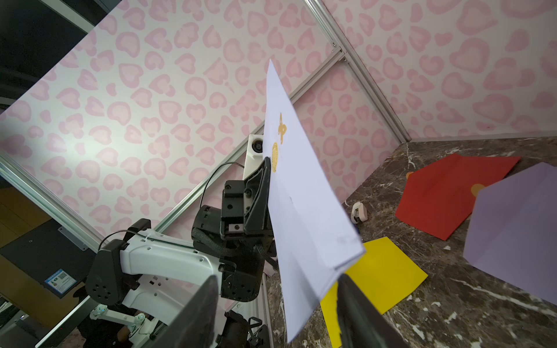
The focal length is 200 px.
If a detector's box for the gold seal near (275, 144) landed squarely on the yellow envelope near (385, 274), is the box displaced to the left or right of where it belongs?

right

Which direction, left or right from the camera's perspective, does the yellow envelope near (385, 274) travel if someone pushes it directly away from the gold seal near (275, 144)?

right

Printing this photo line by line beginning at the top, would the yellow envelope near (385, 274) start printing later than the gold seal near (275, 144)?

yes

